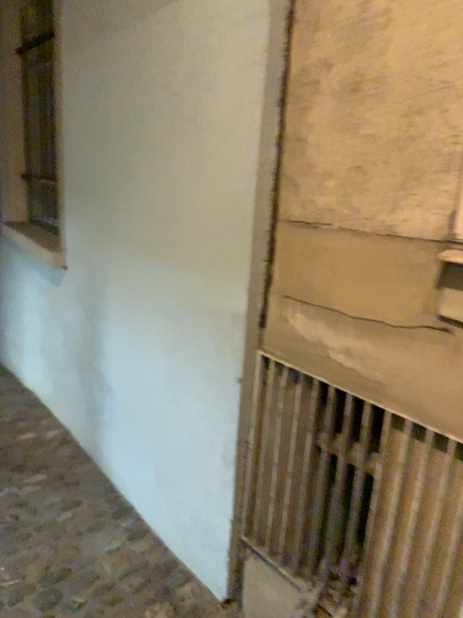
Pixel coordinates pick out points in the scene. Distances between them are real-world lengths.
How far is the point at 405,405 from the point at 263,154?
0.70 m

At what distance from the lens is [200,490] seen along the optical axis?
1763 millimetres

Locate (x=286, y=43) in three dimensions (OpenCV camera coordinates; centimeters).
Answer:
(14, -63, 127)

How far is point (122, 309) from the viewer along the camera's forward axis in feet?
7.27

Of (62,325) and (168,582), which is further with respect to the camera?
(62,325)

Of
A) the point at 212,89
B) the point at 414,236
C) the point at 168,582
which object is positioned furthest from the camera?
the point at 168,582

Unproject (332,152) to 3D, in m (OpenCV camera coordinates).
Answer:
(0.24, -0.35, 1.21)

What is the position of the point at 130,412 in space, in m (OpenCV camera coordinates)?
(-0.44, 0.48, 2.25)

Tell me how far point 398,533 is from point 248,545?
1.92ft

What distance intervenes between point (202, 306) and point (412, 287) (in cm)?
72

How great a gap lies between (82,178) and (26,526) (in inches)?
63.0

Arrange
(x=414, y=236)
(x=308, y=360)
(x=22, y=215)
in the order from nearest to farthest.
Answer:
(x=414, y=236), (x=308, y=360), (x=22, y=215)

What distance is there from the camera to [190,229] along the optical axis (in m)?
1.66

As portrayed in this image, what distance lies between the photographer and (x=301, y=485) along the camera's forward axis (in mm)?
1418

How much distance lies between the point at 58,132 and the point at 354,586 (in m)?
2.75

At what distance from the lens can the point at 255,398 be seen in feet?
4.84

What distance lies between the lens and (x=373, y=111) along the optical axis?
3.64 feet

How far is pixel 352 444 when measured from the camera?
1.28 meters

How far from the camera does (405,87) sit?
1.04m

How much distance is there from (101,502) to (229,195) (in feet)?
5.04

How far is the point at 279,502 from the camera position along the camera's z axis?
4.88 ft

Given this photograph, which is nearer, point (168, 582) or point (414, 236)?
point (414, 236)

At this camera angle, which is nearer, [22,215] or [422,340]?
[422,340]
